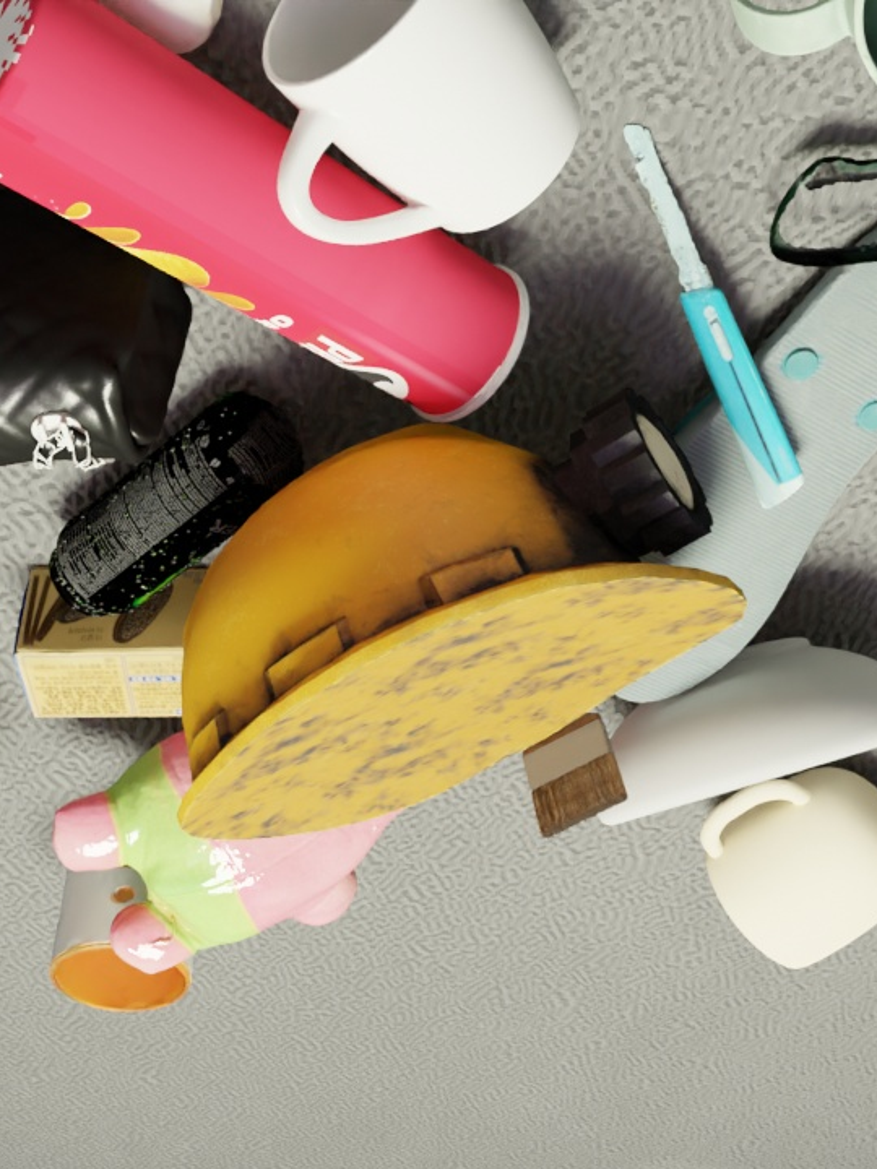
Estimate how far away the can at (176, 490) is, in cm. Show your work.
Edge pixels: (62, 599), (285, 415)
Physical size ≈ 13.4 cm
Apparent size = √((285 - 62)² + (599 - 415)²) = 289 px
Focal length ≈ 1490 px
Depth = focal length × physical size / apparent size = 1490 × 13.4 / 289 = 69.1 cm
